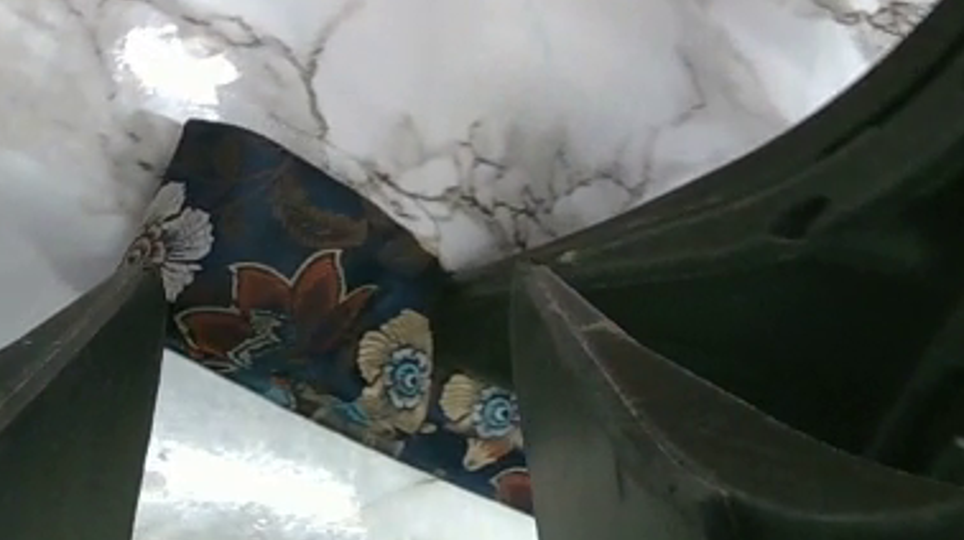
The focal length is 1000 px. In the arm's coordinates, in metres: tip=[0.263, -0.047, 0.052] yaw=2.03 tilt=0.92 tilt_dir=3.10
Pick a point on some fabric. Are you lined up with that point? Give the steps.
Fabric: at (302, 294)
Spot straight below the gripper: (248, 261)
Gap right in the image ≈ 0.010 m
Gap up in the image ≈ -0.007 m
Image right, in the arm's axes = (cos(yaw), sin(yaw)) = (cos(2.03), sin(2.03)) = (-0.443, 0.896)
Image up, in the arm's axes = (-sin(yaw), cos(yaw)) = (-0.896, -0.443)
Move = gap right × image right + gap up × image up = 0.010 × (-0.443, 0.896) + (-0.007) × (-0.896, -0.443) = (0.002, 0.012) m
Target = tip + move = (0.263, -0.047) + (0.002, 0.012) = (0.265, -0.035) m
Distance to move = √(0.002² + 0.012²) = 0.012 m
Lined up (within 0.02 m)? 0.012 < 0.02, so yes
